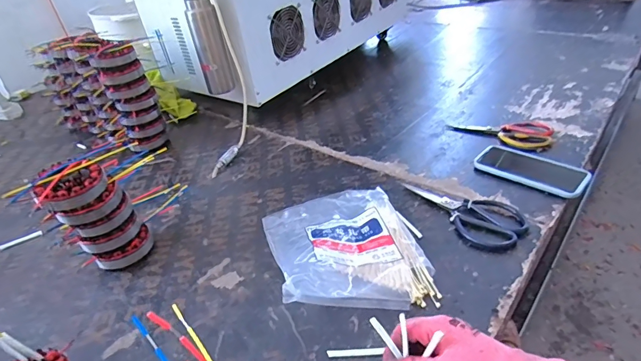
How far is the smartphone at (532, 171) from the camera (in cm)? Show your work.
Edge pixels: (477, 156), (586, 187)
True span parallel to the image plane ≈ 19.3 cm
Span in pixels = sqrt((586 - 477)^2 + (187 - 156)^2) = 113 px
Focal length ≈ 400 px
Depth = focal length * true span / span in pixels = 400 * 19.3 / 113 = 68.3 cm
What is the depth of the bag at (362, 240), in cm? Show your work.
Edge pixels: (270, 250), (423, 250)
True span parallel to the image plane ≈ 21.5 cm
Span in pixels = 423 - 270 = 153 px
Depth = focal length * true span / span in pixels = 400 * 21.5 / 153 = 56.2 cm
